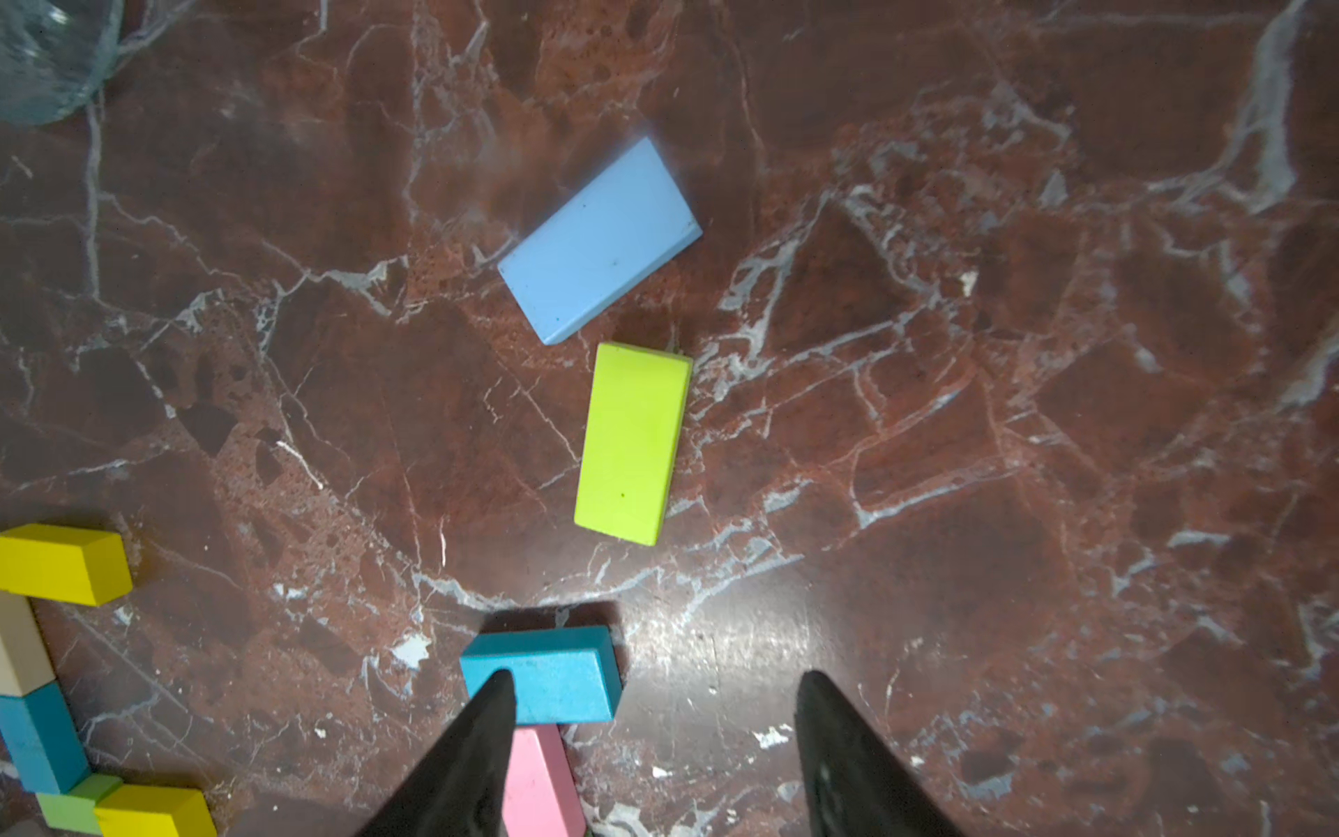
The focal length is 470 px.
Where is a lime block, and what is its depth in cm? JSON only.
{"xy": [633, 441], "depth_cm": 15.6}
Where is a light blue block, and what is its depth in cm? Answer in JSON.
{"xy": [598, 240], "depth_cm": 14.5}
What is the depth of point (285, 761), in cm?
24.3
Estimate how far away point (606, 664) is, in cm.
18.0
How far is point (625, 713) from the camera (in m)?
0.194
